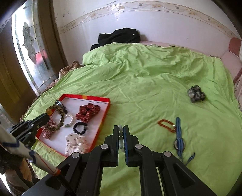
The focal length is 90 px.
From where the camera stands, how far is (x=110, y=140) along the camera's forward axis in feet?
0.305

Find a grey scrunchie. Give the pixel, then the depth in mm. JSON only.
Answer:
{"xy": [195, 93], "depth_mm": 324}

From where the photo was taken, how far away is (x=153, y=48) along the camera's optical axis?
0.448m

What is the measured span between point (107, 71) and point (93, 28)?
629 millimetres

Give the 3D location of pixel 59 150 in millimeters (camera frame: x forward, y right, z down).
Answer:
(243, -208, 163)

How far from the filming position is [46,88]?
589mm

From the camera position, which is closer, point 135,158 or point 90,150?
point 135,158

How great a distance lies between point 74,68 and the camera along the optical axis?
0.680 m

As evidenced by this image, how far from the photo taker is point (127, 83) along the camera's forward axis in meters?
0.486

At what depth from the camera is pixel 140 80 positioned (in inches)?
18.80

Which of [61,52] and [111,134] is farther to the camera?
[61,52]

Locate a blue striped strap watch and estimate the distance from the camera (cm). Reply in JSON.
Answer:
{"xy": [179, 140], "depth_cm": 23.3}

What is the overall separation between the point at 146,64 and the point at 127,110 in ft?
0.996

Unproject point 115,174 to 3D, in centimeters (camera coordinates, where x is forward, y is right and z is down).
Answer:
(19.4, -1.2, 18.9)

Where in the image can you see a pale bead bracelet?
(120,131)

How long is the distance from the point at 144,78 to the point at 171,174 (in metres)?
0.475

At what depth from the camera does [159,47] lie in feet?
1.425

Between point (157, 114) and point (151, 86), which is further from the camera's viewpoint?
point (151, 86)

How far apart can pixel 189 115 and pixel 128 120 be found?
25.4 centimetres

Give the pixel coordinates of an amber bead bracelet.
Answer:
[166,125]

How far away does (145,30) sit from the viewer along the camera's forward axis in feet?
1.864
